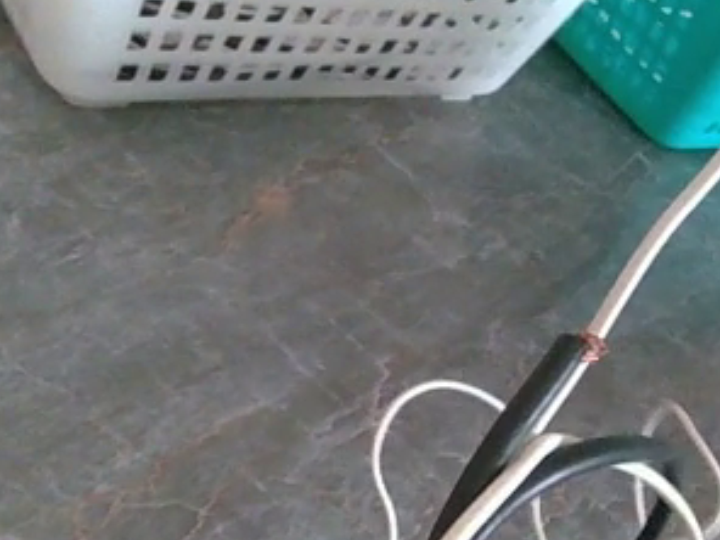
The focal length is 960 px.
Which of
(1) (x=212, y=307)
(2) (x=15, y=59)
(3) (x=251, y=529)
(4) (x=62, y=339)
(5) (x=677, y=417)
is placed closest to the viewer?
(3) (x=251, y=529)

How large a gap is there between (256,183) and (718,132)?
234 mm

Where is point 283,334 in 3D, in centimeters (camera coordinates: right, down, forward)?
(-2.1, 1.9, 27.3)

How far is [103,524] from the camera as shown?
8.32 inches

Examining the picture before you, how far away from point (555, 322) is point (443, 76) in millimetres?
116

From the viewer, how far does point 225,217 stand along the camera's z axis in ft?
0.993

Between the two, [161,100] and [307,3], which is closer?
[307,3]

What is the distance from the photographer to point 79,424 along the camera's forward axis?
0.752 ft

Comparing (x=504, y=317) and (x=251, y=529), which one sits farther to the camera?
(x=504, y=317)

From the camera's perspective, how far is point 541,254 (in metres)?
0.347

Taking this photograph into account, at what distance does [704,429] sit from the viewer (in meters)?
0.305

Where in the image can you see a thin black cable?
(623,451)

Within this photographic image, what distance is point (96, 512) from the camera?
0.699 ft

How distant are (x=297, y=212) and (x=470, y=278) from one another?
6.2 cm

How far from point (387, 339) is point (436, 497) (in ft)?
0.185

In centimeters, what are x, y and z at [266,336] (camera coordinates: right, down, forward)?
(-2.6, 1.9, 27.0)

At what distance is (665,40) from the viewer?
41.4 cm

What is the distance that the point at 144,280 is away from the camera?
0.271 m
